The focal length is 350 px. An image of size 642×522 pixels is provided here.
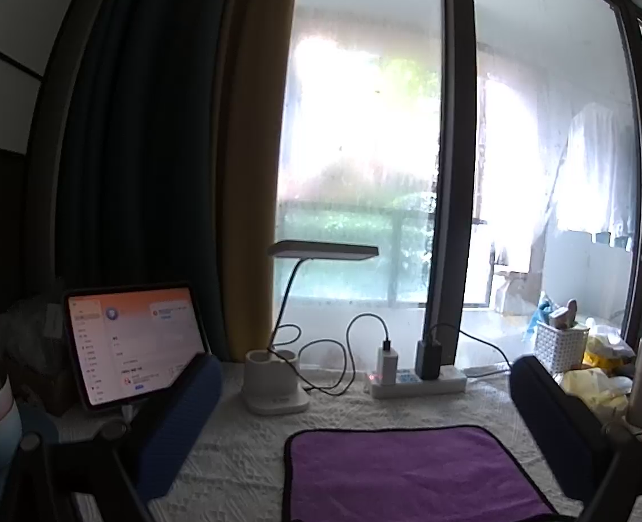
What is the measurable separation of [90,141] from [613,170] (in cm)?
143.4

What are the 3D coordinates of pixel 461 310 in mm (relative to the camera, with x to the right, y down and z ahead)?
(329, 119, 768)

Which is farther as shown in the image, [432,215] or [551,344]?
[432,215]

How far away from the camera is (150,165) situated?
55.3 centimetres

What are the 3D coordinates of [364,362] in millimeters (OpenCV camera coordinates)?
(100, 242, 799)

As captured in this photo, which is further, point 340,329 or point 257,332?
point 340,329

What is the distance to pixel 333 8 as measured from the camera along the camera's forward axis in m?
0.688

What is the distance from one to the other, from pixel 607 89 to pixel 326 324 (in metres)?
1.206

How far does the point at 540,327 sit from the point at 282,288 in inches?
22.23

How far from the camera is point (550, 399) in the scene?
0.238ft

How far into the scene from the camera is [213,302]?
1.989ft

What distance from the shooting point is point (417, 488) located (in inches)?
12.86

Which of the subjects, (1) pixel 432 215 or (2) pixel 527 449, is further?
(1) pixel 432 215

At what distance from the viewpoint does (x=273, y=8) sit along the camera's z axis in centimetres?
50.8

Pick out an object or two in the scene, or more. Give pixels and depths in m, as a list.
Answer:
- towel (410,472): 0.358 m

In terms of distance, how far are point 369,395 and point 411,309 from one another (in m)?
0.291

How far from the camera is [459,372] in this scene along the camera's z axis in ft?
2.041

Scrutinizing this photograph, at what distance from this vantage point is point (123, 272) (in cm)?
57.5
